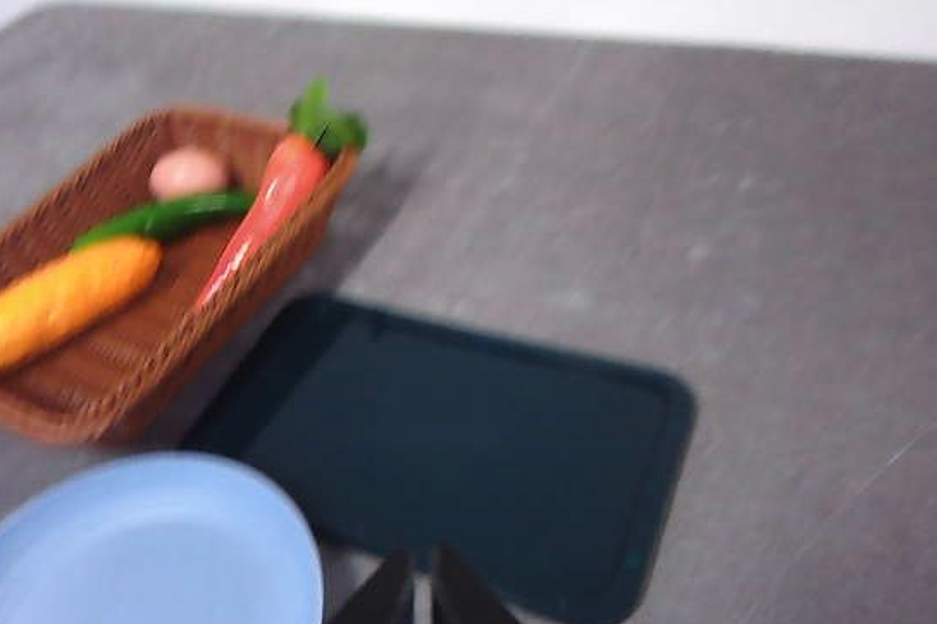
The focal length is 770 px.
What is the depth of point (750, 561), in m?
0.37
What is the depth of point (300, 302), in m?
0.52
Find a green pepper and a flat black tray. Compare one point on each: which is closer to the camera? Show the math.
Green pepper: at (164, 218), depth ≈ 55.4 cm
Flat black tray: at (459, 454), depth ≈ 42.7 cm
Compare the depths: 42.7 < 55.4
Closer: flat black tray
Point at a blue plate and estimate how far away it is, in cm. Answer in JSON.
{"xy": [114, 619], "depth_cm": 39.2}
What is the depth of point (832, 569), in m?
0.36
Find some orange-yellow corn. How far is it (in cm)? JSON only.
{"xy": [55, 300], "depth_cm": 49.9}
